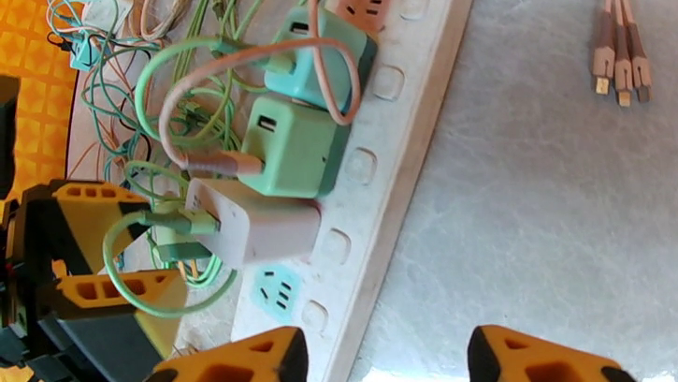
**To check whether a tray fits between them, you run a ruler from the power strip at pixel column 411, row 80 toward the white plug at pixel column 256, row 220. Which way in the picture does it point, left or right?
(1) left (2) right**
1

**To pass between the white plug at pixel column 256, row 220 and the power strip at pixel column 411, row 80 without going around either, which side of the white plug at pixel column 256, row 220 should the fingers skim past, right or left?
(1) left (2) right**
2

